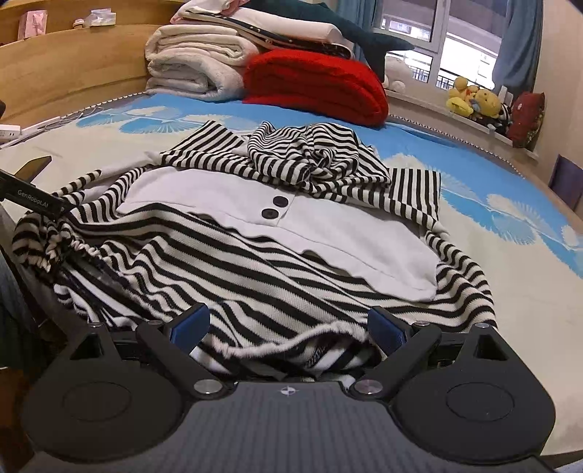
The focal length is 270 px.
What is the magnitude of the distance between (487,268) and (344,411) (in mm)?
339

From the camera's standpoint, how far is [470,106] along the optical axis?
112.2 cm

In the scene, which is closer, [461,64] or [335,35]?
[335,35]

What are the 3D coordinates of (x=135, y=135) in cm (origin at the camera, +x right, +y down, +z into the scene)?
(-37.5, -26.4, 54.6)

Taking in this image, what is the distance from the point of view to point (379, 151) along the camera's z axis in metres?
0.655

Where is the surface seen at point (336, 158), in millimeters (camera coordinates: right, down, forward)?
(75, -139, 418)

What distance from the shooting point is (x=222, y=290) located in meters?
0.208

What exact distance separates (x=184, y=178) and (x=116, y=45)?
119.1 centimetres

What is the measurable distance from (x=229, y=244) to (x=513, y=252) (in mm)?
424

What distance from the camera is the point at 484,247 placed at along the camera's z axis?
1.072 ft

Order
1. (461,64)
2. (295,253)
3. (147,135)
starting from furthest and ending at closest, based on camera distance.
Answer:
1. (461,64)
2. (147,135)
3. (295,253)

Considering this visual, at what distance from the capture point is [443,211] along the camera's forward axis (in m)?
0.405

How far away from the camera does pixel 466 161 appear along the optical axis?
0.791m

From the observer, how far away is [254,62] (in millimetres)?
882

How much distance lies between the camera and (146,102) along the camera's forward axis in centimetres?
91.5

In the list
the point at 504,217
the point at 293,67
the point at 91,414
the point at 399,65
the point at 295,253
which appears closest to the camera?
the point at 91,414

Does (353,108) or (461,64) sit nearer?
(353,108)

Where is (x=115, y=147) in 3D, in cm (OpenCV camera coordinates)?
(-38.0, -21.2, 47.7)

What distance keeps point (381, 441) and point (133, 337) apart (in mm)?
81

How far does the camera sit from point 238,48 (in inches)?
36.23

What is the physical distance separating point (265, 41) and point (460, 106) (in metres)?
1.039

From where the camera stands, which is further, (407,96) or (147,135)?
(407,96)

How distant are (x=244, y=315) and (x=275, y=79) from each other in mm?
993
